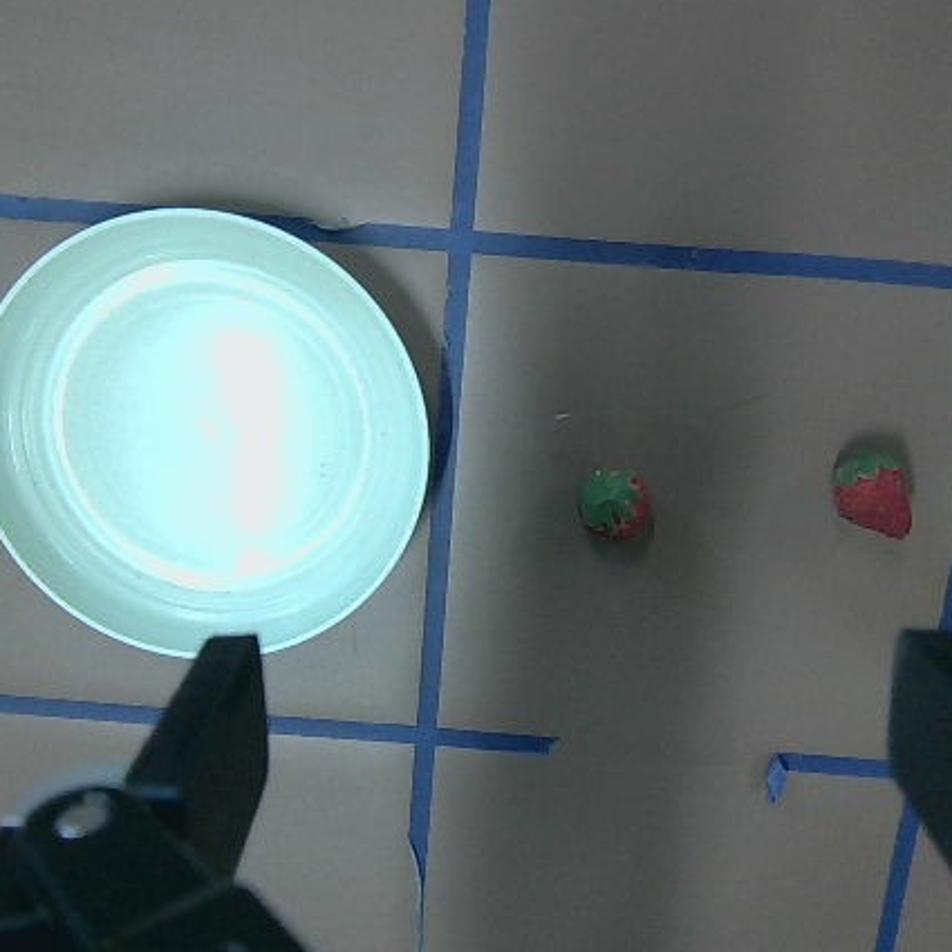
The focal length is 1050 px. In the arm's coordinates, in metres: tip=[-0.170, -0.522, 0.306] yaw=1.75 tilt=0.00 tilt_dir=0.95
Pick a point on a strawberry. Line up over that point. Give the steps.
Strawberry: pixel (872, 493)
Where the gripper would land: (540, 354)
Error right in the image ≈ 0.138 m
Error up in the image ≈ -0.057 m
Image right, in the arm's axes = (cos(yaw), sin(yaw)) = (cos(1.75), sin(1.75)) = (-0.178, 0.984)
Image up, in the arm's axes = (-sin(yaw), cos(yaw)) = (-0.984, -0.178)
Move = error right × image right + error up × image up = 0.138 × (-0.178, 0.984) + (-0.057) × (-0.984, -0.178) = (0.032, 0.146) m
New position = tip + move = (-0.170, -0.522) + (0.032, 0.146) = (-0.138, -0.376) m
Distance to move = √(0.032² + 0.146²) = 0.149 m
Lined up before moving (within 0.02 m)? 0.149 ≥ 0.02, so no
